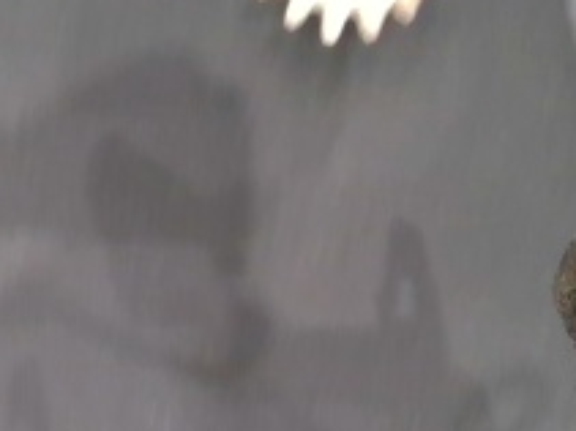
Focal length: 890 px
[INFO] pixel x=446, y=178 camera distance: 21.2 cm.
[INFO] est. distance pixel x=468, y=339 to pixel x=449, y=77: 6.1 cm.
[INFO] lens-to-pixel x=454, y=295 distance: 21.6 cm.
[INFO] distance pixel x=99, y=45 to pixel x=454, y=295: 10.0 cm.
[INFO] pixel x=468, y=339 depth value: 21.8 cm.
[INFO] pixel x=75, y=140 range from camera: 19.3 cm.
